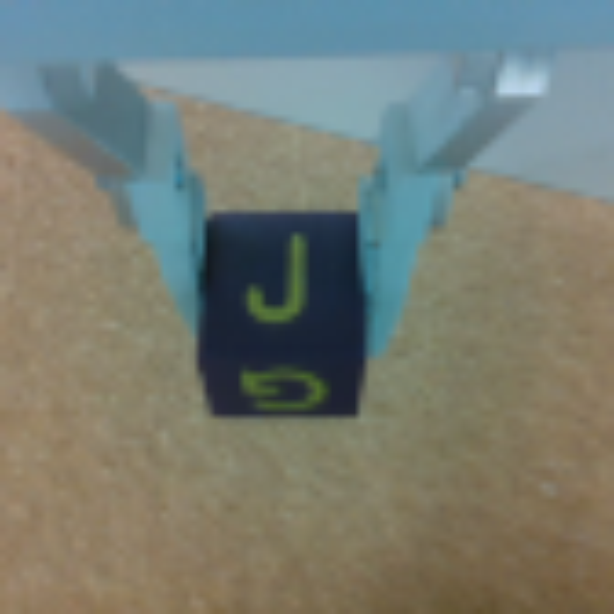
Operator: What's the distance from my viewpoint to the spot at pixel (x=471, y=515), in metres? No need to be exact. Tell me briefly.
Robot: Around 0.39m.
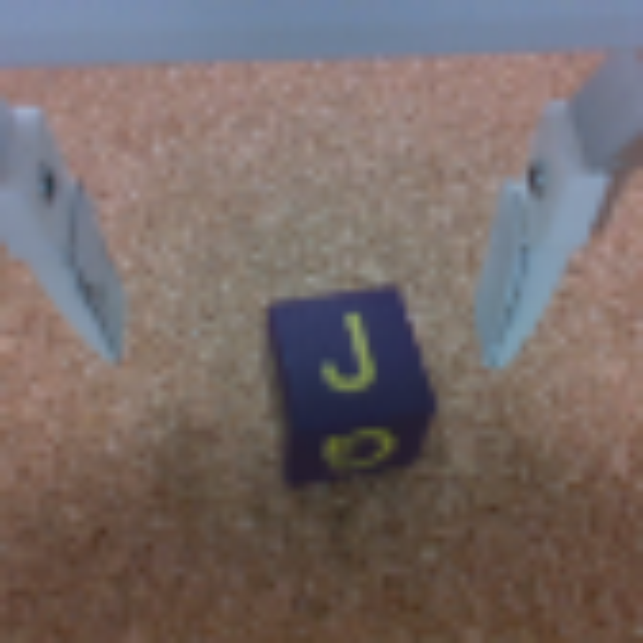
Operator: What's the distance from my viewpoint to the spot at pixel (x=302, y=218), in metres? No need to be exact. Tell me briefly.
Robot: Around 0.26m.
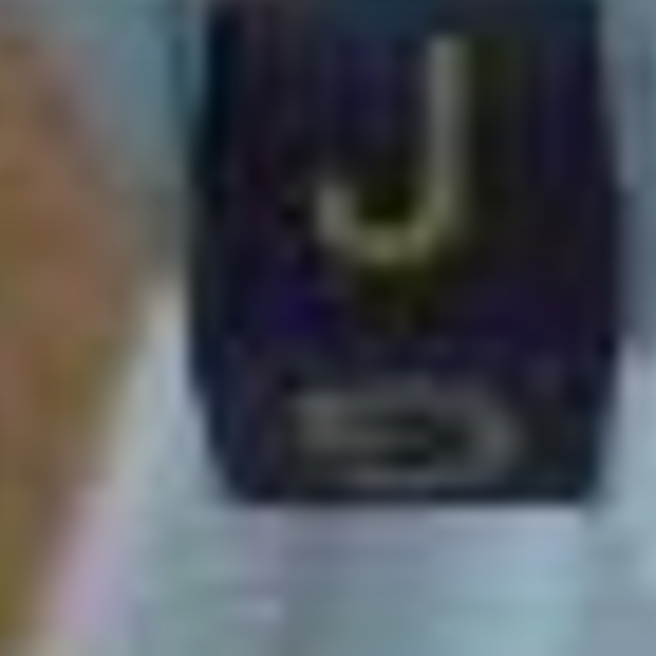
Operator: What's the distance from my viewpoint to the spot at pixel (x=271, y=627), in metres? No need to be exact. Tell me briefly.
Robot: Around 0.35m.
